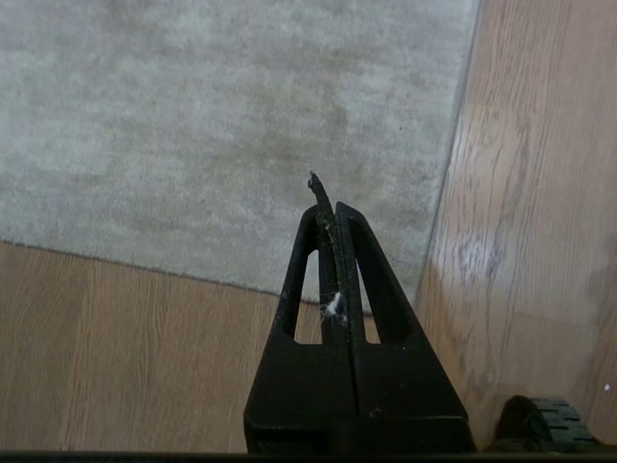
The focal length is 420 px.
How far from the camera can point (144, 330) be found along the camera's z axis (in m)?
0.62

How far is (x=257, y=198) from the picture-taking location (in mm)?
618

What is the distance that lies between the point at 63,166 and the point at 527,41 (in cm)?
72.5

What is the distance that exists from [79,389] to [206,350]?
0.676ft

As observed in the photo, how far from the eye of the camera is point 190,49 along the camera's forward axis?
0.62m

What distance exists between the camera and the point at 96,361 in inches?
24.33

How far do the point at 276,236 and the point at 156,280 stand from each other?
191 mm

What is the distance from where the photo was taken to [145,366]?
61.7 cm

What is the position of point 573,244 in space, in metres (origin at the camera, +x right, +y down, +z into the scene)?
(0.399, 0.019, 0.637)

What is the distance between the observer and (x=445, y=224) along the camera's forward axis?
63.3 cm

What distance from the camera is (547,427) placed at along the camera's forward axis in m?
0.52

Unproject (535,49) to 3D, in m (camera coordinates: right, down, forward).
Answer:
(0.343, -0.275, 0.641)

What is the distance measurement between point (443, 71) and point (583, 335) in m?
0.45

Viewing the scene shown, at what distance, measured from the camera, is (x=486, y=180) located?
0.64 m
